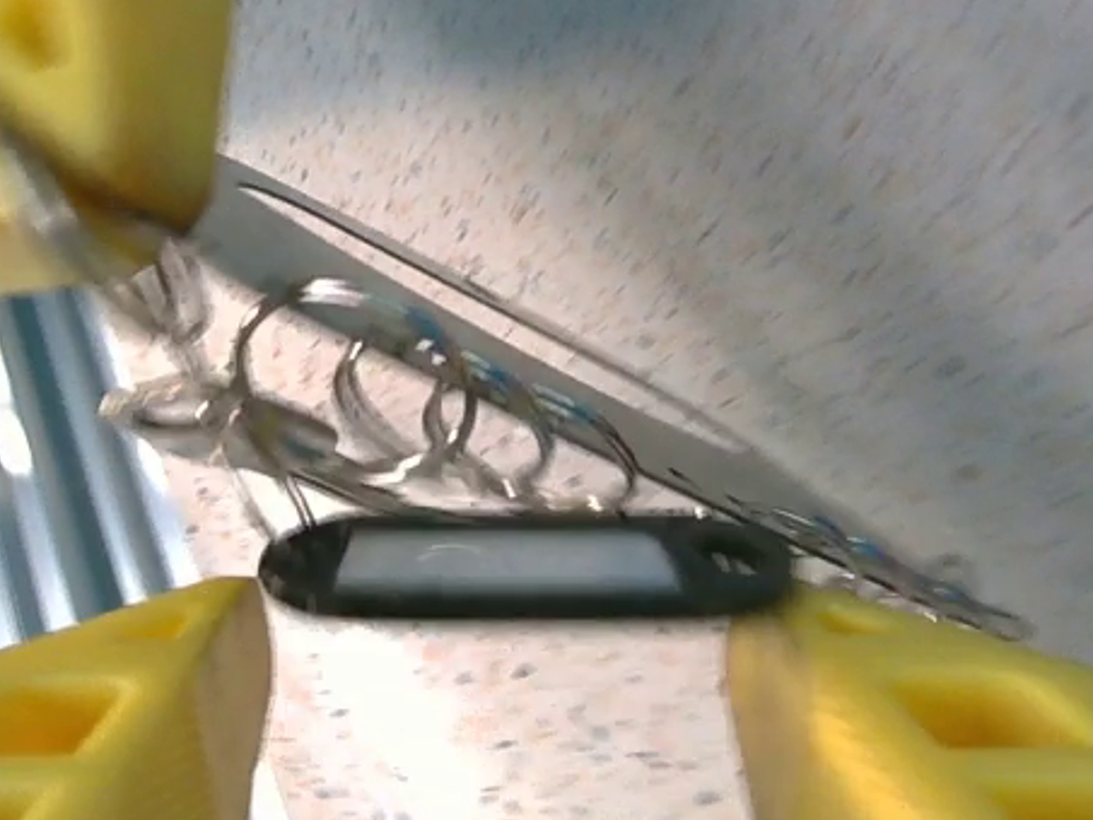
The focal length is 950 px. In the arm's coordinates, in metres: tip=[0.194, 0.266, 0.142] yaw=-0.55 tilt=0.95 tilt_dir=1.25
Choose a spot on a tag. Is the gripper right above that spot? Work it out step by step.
Tag: pixel (524, 567)
Going straight down, the gripper lands at: (497, 625)
Offset right in the image ~ 0.008 m
Offset up in the image ~ 0.002 m
Image right, in the arm's axes = (cos(yaw), sin(yaw)) = (cos(-0.55), sin(-0.55)) = (0.853, -0.523)
Image up, in the arm's axes = (-sin(yaw), cos(yaw)) = (0.523, 0.853)
Move = offset right * image right + offset up * image up = 0.008 * (0.853, -0.523) + 0.002 * (0.523, 0.853) = (0.008, -0.002) m
Goal = tip + move = (0.194, 0.266) + (0.008, -0.002) = (0.202, 0.264) m
Distance to move = sqrt(0.008**2 + (-0.002)**2) = 0.008 m
Lined up (within 0.02 m)? 0.008 < 0.02, so yes
